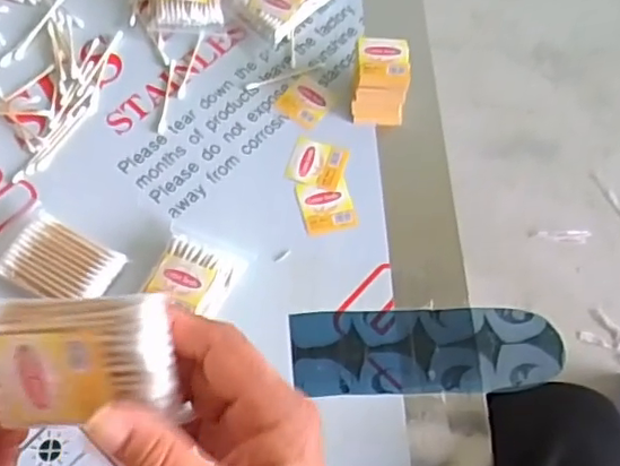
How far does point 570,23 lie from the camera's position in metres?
1.176

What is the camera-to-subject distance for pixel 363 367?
46.4 centimetres

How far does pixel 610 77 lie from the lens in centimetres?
117.4

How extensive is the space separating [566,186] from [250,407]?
0.991 m

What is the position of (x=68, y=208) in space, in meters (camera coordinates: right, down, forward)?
(-0.183, -0.018, 0.489)

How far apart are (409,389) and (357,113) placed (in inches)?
8.79

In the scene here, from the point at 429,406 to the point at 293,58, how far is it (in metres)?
0.307

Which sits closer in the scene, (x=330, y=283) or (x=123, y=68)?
(x=330, y=283)

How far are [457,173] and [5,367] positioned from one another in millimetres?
932

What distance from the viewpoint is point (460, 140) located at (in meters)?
1.101

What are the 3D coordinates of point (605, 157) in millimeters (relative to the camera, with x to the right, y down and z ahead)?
(493, -125, 1119)

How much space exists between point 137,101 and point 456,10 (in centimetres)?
80.3

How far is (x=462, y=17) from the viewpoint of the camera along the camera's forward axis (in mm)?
1166

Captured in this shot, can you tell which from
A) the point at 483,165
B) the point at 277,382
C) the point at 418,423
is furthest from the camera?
the point at 483,165

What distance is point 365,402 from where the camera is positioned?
1.482 feet

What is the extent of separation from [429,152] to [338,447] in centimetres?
24.2

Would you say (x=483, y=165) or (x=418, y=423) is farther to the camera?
(x=483, y=165)

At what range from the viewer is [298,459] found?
9.24 inches

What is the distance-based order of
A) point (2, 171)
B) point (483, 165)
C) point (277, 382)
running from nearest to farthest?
point (277, 382), point (2, 171), point (483, 165)

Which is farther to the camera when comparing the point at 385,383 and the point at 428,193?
the point at 428,193

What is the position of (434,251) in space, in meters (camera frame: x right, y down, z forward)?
(0.095, 0.014, 0.506)

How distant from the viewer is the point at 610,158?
1118mm

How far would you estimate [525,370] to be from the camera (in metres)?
0.469
